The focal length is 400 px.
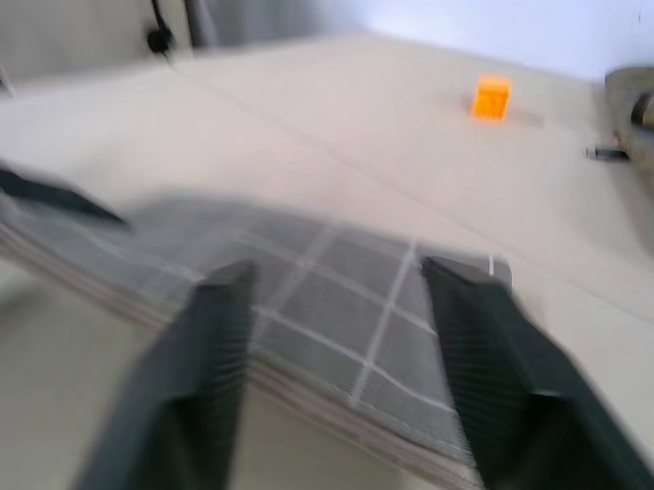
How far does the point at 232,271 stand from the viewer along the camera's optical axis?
0.294ft

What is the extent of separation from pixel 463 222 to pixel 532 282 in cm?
6.6

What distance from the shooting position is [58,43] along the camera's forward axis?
0.822 meters

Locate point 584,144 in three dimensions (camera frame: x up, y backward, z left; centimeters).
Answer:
(9.5, -37.7, -24.8)

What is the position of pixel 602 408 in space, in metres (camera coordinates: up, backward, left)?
(-0.025, -0.061, -0.043)

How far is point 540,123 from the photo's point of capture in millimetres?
422

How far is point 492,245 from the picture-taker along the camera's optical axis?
0.860 feet

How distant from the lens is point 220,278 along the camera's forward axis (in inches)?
3.33

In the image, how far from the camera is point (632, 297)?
0.222 meters

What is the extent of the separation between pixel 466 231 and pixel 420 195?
0.054m

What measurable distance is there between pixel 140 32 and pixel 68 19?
0.446 ft

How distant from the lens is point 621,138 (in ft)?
1.218

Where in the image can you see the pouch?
[640,117]

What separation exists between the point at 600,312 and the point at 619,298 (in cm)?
1.9

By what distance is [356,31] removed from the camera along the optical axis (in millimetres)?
826
